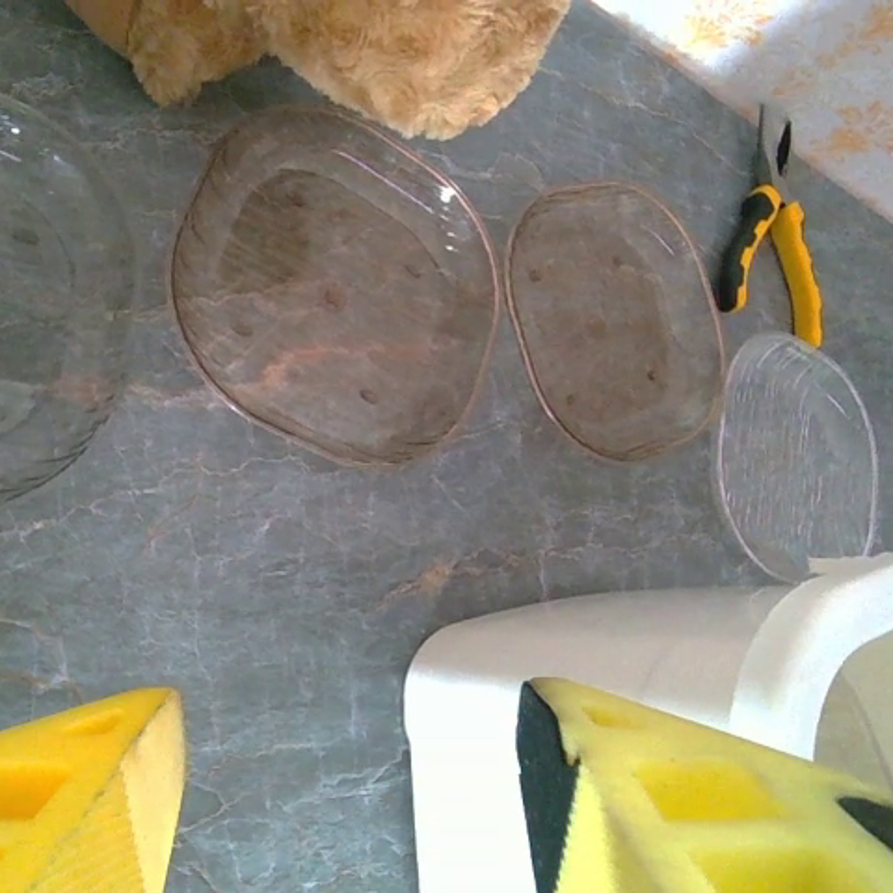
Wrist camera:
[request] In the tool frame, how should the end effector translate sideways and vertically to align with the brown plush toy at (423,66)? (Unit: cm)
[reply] Go 2.0 cm right and 8.0 cm up.
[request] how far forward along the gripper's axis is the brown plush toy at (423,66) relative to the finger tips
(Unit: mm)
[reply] Roughly 180 mm ahead of the tips.
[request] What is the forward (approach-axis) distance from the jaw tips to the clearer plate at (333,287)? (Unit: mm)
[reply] About 247 mm along the axis.
